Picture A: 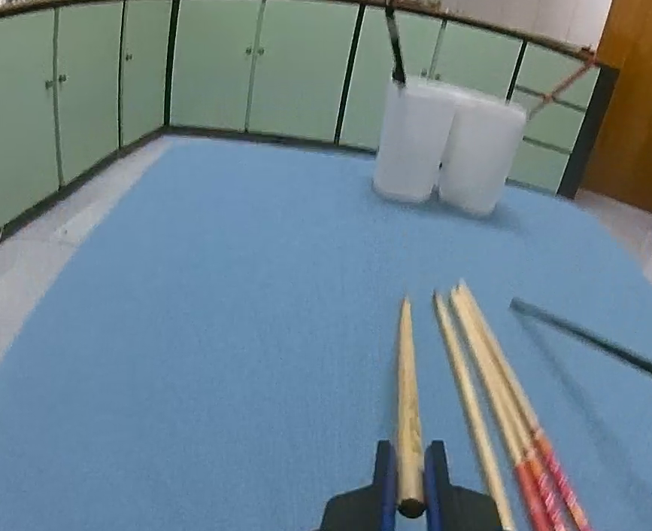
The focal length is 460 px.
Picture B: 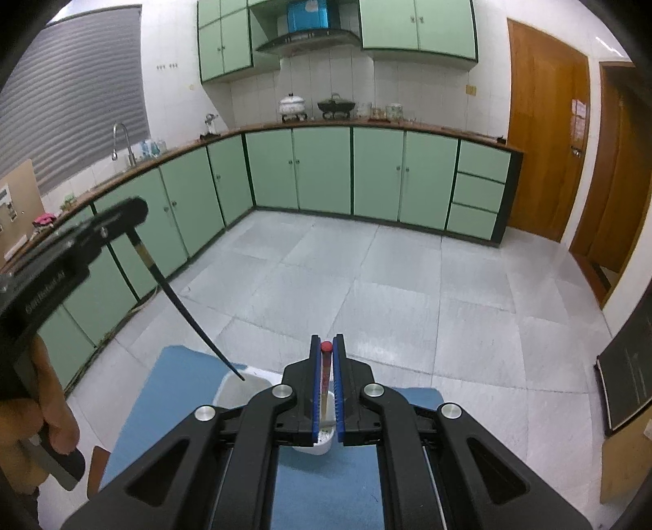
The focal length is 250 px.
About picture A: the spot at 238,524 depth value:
6.9 inches
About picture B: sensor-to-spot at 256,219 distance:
83.7 inches
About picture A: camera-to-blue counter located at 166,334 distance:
10.9 inches
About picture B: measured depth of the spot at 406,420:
2.5 inches
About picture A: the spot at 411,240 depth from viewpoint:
16.4 inches
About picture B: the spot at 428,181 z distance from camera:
61.0 inches
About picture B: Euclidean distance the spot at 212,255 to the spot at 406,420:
73.1 inches
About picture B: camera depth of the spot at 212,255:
66.8 inches
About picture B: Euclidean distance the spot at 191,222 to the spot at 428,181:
66.7 inches
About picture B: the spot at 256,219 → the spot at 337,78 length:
59.1 inches
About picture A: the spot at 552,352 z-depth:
11.7 inches
